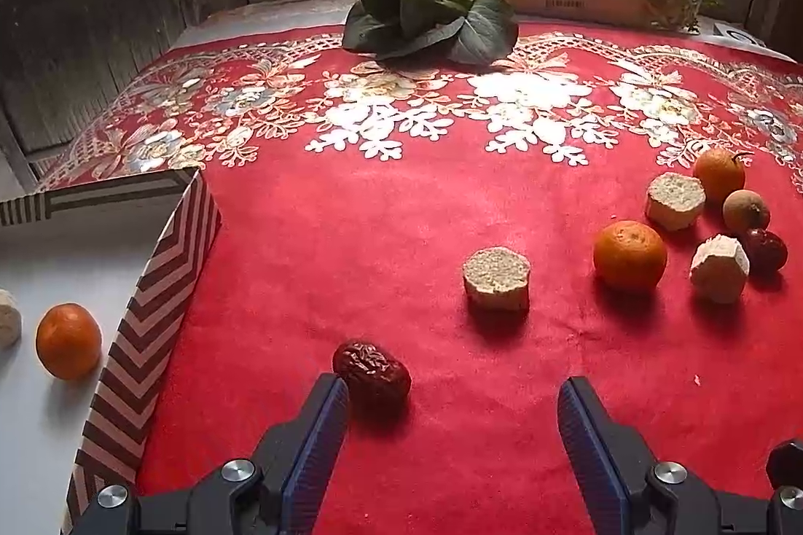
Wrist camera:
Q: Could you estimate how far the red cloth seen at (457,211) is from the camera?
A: Roughly 21.8 cm.
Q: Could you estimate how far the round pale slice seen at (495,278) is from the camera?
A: Roughly 17.2 cm.
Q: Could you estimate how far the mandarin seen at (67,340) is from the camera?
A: Roughly 13.8 cm.
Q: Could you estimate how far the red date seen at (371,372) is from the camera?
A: Roughly 14.6 cm.
